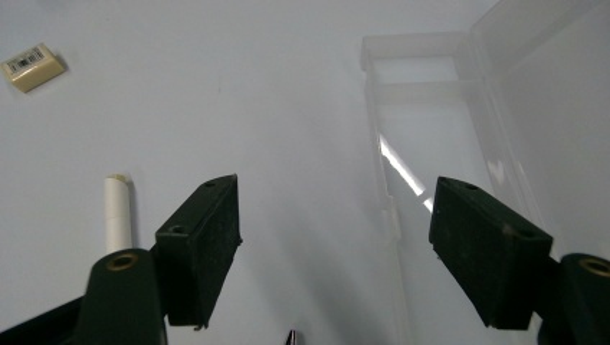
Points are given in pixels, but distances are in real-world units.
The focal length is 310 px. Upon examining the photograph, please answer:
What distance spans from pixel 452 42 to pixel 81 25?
0.979 feet

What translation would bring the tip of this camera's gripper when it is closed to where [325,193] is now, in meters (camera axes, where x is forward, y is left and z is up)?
(0.076, -0.004, -0.006)

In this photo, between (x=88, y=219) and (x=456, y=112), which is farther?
(x=456, y=112)

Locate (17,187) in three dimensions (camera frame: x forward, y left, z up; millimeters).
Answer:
(197, 181, -10)

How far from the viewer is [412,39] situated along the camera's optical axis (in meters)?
0.235

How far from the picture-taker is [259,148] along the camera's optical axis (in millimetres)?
202

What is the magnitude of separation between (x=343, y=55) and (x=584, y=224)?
184mm

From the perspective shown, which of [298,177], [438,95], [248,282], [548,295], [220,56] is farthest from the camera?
[220,56]

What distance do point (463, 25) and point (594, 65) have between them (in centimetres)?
9.3

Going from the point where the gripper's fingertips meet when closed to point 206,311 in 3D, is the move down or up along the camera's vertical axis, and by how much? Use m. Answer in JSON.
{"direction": "down", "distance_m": 0.027}

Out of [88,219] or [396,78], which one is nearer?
[88,219]

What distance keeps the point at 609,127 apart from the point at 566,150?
3.5 centimetres

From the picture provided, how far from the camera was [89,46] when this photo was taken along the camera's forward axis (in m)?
0.246

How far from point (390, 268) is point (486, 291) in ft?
0.319

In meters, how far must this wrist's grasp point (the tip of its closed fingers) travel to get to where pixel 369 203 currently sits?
0.079

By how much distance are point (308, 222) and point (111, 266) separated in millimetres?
124

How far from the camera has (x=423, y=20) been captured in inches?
9.69

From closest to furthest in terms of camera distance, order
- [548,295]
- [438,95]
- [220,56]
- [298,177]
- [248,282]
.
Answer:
[548,295], [248,282], [298,177], [438,95], [220,56]

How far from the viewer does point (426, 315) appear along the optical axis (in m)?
0.159

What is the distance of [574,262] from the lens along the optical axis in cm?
6.3

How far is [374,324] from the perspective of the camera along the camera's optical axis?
0.158m

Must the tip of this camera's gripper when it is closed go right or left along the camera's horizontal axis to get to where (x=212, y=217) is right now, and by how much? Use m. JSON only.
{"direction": "left", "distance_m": 0.032}

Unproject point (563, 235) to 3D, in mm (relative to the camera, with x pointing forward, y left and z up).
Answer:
(173, -145, -35)

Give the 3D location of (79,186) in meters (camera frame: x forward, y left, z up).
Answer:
(0.196, 0.142, -0.009)

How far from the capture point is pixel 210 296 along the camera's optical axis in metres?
0.077

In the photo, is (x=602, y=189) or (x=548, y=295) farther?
(x=602, y=189)

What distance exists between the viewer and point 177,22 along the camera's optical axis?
25.5 centimetres
